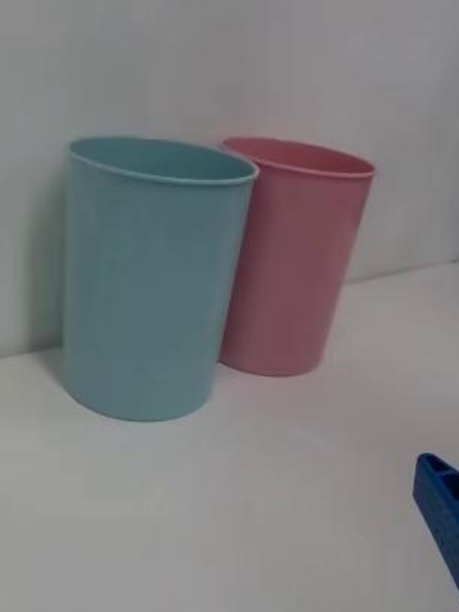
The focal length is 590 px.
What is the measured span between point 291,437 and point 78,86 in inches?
14.45

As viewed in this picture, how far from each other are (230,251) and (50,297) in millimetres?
209

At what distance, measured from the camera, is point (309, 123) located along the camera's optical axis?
27.99 inches

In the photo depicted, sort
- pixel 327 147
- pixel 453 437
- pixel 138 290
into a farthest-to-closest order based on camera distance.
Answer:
pixel 327 147, pixel 453 437, pixel 138 290

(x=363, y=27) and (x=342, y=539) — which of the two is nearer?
(x=342, y=539)

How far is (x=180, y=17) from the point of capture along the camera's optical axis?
21.81 inches

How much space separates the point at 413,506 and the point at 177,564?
199 mm

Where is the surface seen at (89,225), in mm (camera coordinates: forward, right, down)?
(459, -110, -63)

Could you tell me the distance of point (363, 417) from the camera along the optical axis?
1.893 feet

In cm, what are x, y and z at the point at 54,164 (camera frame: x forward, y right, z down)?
(53.3, -16.0, -13.0)

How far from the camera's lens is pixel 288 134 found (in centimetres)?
69.5

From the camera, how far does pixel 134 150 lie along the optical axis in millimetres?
562

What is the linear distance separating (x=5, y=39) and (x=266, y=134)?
0.993 ft

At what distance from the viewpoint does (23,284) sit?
0.561m

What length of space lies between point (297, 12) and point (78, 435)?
0.494 m

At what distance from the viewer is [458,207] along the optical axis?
1.013m

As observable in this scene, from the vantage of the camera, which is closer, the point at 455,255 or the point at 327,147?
the point at 327,147

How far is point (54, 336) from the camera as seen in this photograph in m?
0.608

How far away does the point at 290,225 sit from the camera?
0.559 meters

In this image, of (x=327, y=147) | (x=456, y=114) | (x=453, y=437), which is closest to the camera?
(x=453, y=437)

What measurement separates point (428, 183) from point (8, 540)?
79.7cm

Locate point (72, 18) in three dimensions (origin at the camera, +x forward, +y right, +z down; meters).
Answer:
(0.494, -0.133, -0.244)

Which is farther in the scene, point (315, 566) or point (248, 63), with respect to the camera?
point (248, 63)
